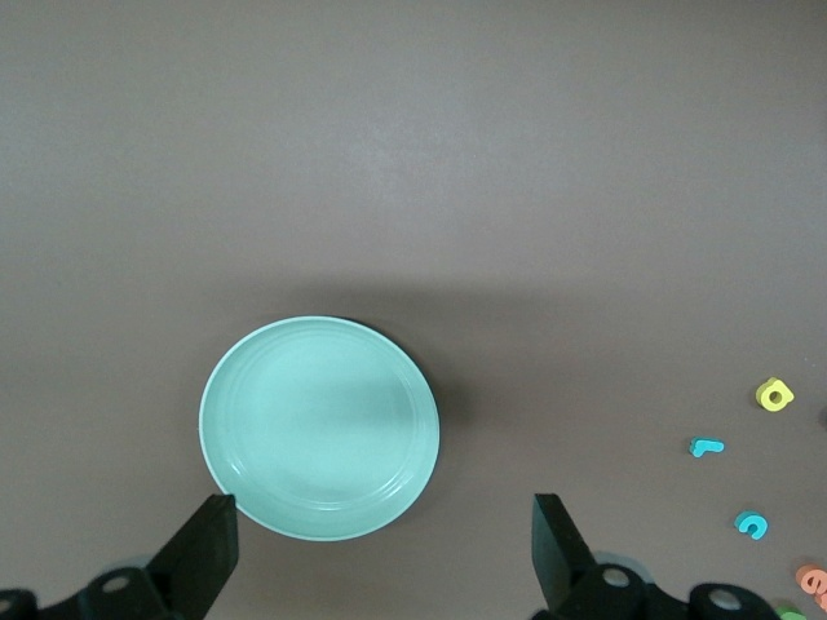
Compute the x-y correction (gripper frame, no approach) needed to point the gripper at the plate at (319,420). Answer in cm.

In the end effector's frame, pointing the fingers straight at the plate at (319,420) calls for a shift of 7.4 cm left and 5.1 cm down.

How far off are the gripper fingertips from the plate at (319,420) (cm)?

The plate at (319,420) lies roughly 27.9 cm from the fingertips.

